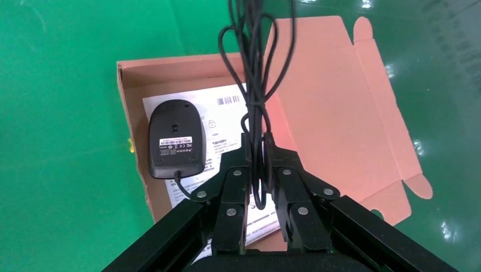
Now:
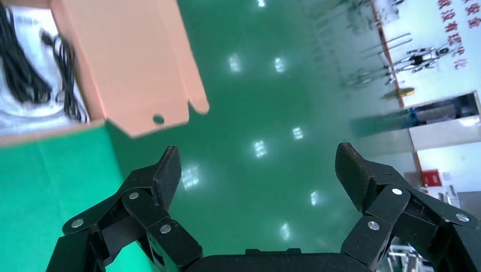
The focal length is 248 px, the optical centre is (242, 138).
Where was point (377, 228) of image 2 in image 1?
on the gripper
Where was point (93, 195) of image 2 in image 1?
out of view
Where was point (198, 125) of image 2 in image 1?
hidden
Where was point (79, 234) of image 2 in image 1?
on the gripper
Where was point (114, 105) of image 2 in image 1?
hidden
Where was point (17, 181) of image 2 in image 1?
out of view
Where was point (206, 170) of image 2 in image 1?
hidden
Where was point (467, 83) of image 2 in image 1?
out of view
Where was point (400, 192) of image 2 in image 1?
on the gripper
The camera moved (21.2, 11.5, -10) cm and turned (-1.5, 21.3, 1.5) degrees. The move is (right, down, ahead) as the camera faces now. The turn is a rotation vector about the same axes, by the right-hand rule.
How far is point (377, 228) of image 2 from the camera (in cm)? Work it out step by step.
Match in image 1: it moves with the camera, so can't triangulate
Depth ≈ 8.0 cm
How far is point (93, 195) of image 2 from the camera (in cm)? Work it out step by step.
Match in image 1: out of view, so can't triangulate
Depth ≈ 43.3 cm
